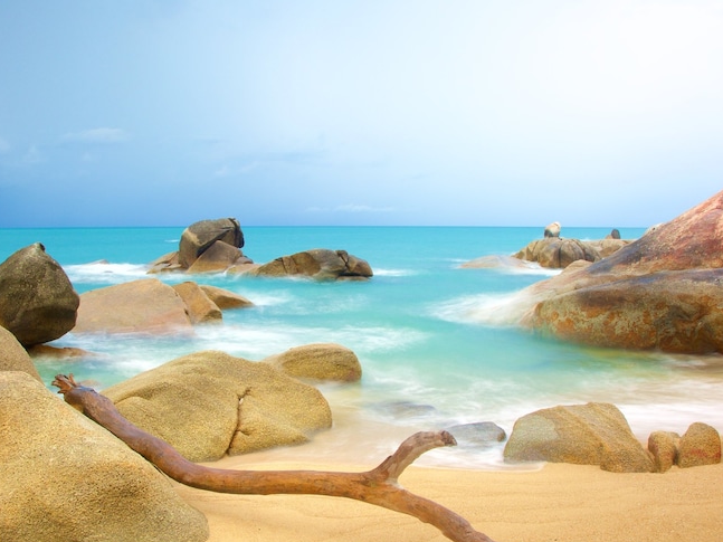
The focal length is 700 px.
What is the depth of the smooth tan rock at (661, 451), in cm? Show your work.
Endpoints: (661, 430), (661, 472)
True span ~ 27.3 cm
Span in the image = 472 - 430 = 42 px
Depth = focal length * true span / span in the image = 700 * 27.3 / 42 = 455.0 cm
